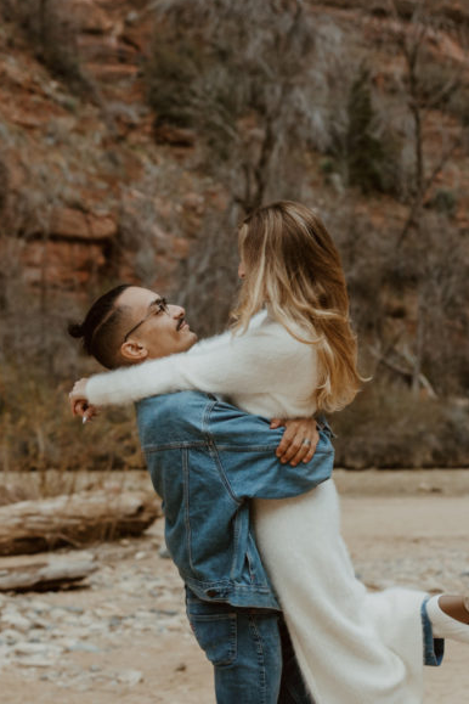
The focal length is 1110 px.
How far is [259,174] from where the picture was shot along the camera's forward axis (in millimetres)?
21788

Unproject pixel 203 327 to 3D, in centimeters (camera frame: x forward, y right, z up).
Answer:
(2190, -61, 47)

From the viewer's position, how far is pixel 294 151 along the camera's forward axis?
84.7 ft

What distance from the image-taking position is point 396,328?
28.9 m

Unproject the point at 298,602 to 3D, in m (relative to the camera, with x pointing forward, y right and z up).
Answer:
(2.47, 0.14, -0.57)

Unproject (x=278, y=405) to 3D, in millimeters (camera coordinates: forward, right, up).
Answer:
(2517, 101, -122)

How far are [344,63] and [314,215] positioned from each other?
23636mm

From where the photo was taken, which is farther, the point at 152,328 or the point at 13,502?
the point at 13,502

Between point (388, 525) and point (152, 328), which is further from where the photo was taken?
point (388, 525)

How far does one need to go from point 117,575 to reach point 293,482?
6.01 metres

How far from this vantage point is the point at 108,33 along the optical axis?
31.9 metres

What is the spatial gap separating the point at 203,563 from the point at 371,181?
31.9 metres

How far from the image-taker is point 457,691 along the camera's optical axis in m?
5.36

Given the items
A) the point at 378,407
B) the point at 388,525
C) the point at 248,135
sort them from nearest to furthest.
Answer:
the point at 388,525 → the point at 378,407 → the point at 248,135

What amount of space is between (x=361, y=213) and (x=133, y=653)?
25955mm

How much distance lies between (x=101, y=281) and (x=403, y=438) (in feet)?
29.9

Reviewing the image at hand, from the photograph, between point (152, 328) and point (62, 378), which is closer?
point (152, 328)

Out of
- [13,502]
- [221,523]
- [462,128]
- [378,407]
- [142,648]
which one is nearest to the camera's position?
[221,523]

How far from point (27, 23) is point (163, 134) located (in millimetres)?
4527

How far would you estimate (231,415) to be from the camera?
247 cm

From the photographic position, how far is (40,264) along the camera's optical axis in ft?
82.3

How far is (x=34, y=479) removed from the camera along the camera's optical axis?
35.5ft

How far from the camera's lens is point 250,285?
8.26 feet
